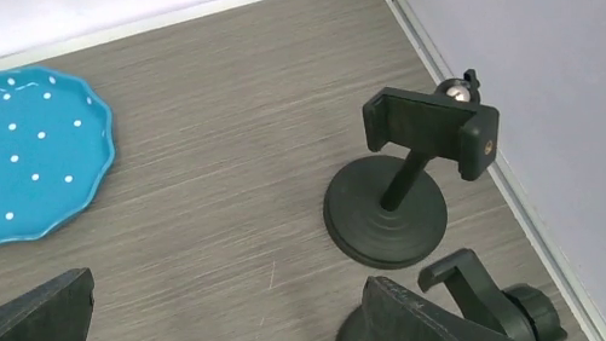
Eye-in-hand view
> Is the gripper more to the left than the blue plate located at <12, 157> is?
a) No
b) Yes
a
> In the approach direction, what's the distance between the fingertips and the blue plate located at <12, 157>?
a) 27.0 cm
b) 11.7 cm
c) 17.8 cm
a
